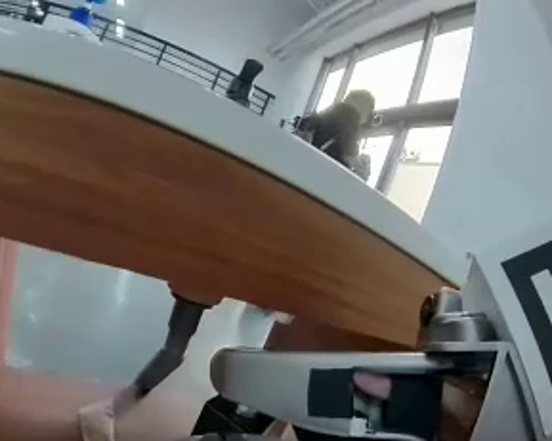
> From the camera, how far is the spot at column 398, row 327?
About 9.4 inches.
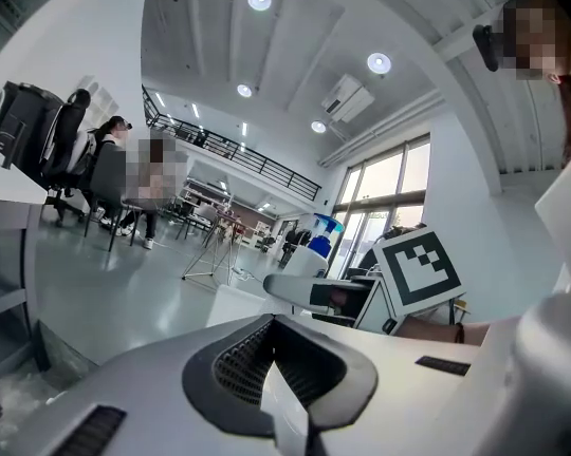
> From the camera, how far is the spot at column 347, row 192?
About 217.5 inches.
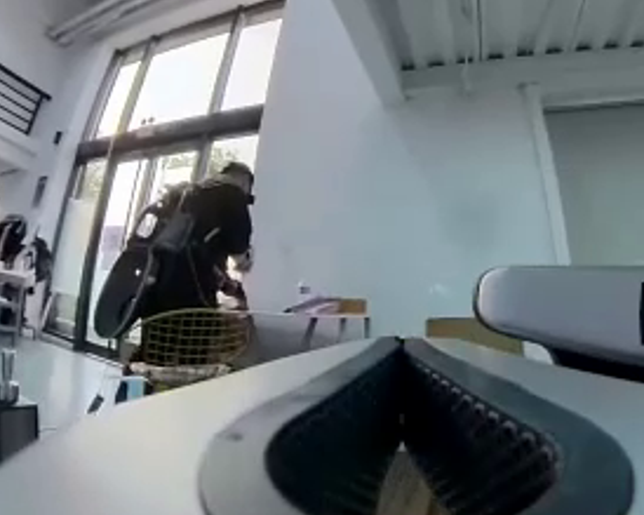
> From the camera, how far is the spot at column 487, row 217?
About 87.5 inches.
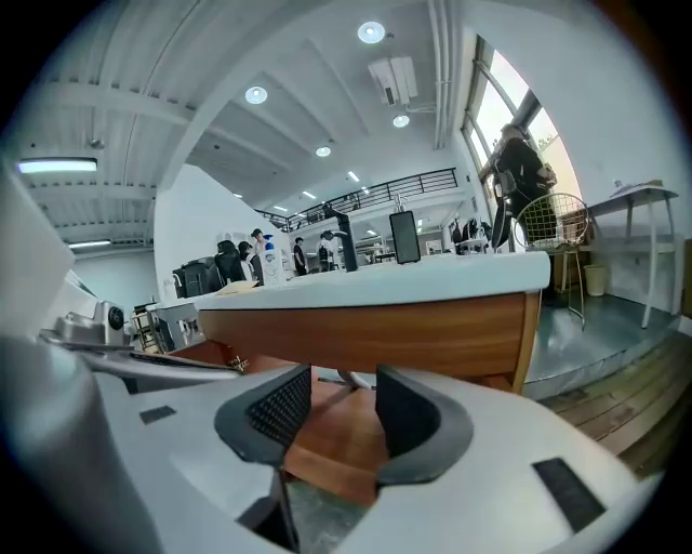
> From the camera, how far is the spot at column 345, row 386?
About 18.2 inches.
